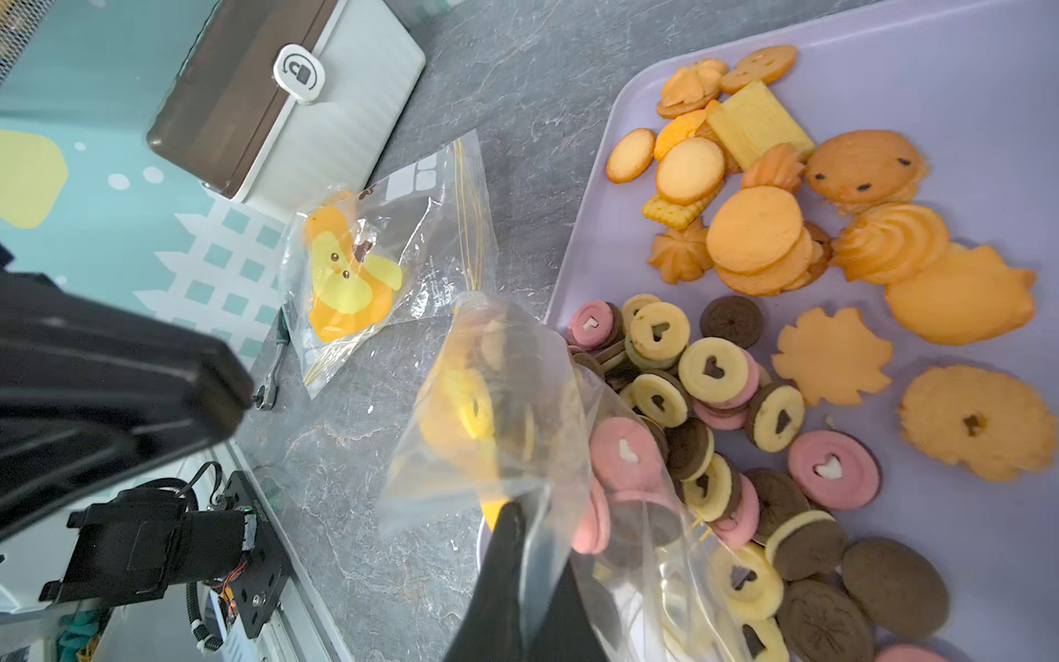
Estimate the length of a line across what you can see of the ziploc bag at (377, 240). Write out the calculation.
True span ≈ 14.9 cm
Opposite edges: (348, 191), (425, 318)
Span in pixels = √((425 − 348)² + (318 − 191)²) = 149 px
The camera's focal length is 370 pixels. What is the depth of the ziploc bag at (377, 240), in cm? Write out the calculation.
Distance from the camera = focal length × true span ÷ span in pixels = 370 × 14.9 ÷ 149 = 37.0 cm
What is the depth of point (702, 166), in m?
0.232
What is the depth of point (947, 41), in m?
0.198
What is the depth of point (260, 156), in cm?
44.3
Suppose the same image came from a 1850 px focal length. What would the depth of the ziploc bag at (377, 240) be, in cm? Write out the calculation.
Distance from the camera = focal length × true span ÷ span in pixels = 1850 × 14.9 ÷ 149 = 185.0 cm
